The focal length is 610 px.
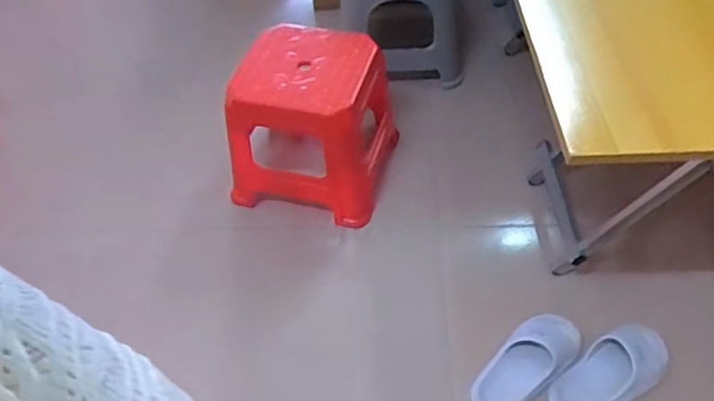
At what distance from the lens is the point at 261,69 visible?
1054 mm

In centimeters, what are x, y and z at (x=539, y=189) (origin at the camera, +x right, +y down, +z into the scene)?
(38.4, -2.4, 127.9)

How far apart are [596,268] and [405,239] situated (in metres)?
0.373

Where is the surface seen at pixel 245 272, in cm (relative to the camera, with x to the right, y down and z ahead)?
(-21.7, 14.1, 117.8)

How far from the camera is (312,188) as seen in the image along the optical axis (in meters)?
1.123

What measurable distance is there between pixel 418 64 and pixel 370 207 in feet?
1.565

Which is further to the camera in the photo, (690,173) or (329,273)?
(329,273)

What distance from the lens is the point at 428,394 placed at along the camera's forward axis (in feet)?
3.760

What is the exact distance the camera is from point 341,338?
1158 mm

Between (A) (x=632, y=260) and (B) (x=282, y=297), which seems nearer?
(B) (x=282, y=297)

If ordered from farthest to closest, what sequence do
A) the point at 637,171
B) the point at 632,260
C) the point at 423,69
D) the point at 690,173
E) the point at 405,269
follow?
the point at 423,69 > the point at 632,260 > the point at 405,269 > the point at 637,171 > the point at 690,173

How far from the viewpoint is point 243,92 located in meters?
1.008

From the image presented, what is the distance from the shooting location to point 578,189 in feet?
3.932

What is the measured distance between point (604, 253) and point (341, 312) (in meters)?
0.535

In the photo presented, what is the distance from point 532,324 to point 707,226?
17.68 inches

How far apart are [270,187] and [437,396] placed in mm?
504

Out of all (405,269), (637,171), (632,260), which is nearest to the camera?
(637,171)

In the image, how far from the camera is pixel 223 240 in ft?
3.869

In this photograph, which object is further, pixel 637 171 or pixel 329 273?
pixel 329 273

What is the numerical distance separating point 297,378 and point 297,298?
163 millimetres

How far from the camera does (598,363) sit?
0.981 metres

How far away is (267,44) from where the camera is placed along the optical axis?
3.526ft

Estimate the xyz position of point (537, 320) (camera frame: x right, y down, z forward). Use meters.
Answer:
(0.301, 0.201, 1.014)
